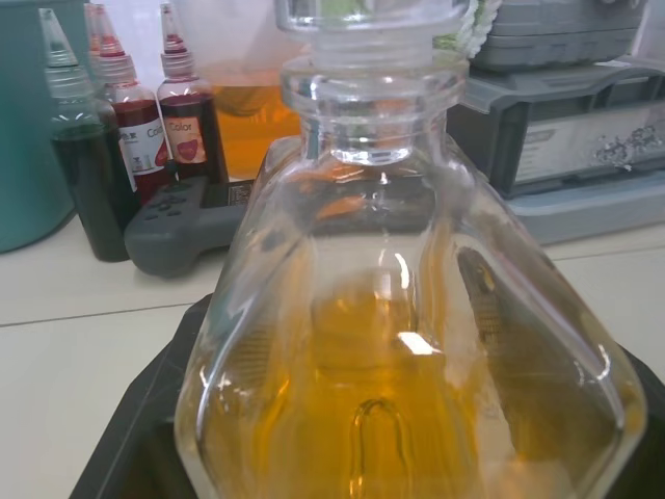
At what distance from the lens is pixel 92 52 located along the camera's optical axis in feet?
0.880

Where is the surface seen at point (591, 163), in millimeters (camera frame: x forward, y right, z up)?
(267, 171, 58)

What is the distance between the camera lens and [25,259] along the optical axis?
0.273 m

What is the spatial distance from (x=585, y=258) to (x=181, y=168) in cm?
28.4

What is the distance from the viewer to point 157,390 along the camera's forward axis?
0.062 m

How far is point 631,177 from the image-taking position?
0.275 metres

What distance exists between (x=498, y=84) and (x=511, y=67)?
3.3 centimetres

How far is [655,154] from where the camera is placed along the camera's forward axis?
0.282 meters

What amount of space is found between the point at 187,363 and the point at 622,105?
0.299 metres

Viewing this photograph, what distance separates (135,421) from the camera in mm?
60

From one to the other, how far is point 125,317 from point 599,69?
1.144 ft

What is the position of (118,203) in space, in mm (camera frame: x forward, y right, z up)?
(255, -134, 30)

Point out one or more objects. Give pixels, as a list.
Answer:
- bottle (404, 342)

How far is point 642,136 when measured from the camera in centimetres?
27.1

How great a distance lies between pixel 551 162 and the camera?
257 mm
